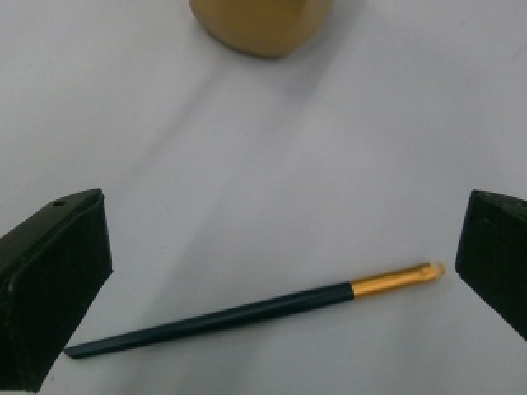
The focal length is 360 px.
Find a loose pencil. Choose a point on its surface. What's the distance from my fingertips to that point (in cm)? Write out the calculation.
Where the fingertips would meet: pixel (276, 203), depth ~ 11.2 cm
Loose pencil: pixel (251, 306), depth ~ 13.8 cm
Ahead = object depth - fingertip depth = 13.8 - 11.2 = 2.6 cm
Right of the fingertips ~ -0.8 cm
Down from the fingertips ~ 4.0 cm
Distance = sqrt(ahead**2 + right**2 + down**2) = sqrt(2.6**2 + (-0.8)**2 + 4.0**2) = 4.8 cm
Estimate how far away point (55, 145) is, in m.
0.165
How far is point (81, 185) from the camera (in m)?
0.158
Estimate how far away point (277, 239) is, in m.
0.152
